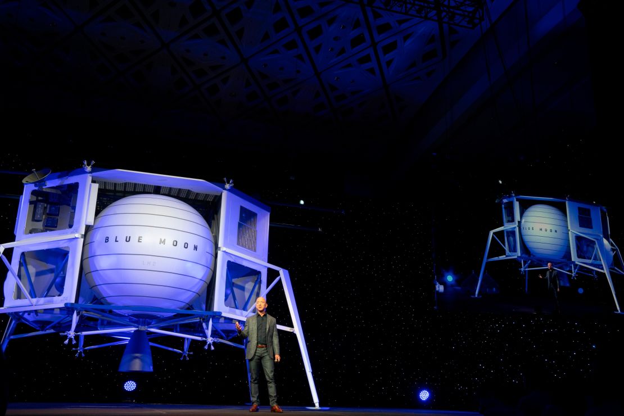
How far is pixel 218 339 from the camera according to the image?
25.2 feet

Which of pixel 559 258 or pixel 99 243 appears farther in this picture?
pixel 559 258

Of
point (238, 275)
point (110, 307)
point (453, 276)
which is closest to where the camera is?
point (110, 307)

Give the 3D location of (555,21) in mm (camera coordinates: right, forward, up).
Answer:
(3837, 8000, 2950)

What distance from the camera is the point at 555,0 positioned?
8016mm

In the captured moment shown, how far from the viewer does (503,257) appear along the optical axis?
9383 mm

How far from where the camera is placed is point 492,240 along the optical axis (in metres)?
11.7

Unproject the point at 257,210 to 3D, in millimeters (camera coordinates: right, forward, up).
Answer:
(-921, 8609, -43)

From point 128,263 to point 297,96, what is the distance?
20.8ft

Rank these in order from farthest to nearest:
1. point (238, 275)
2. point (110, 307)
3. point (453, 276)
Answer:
point (453, 276) → point (238, 275) → point (110, 307)

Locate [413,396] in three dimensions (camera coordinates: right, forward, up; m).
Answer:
(2.57, 12.84, -4.76)

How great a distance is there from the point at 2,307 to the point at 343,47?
24.2 ft

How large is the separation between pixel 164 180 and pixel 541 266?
766 centimetres

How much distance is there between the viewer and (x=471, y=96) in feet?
33.8

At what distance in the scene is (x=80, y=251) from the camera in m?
6.77

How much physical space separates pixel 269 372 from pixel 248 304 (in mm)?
1159

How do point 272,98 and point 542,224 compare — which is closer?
point 542,224

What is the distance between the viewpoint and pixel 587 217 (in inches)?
356

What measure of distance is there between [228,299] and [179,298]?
129cm

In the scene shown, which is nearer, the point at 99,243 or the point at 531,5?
the point at 99,243

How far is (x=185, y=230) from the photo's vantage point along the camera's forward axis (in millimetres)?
6605

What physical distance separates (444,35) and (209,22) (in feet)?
14.6

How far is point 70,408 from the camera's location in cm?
675
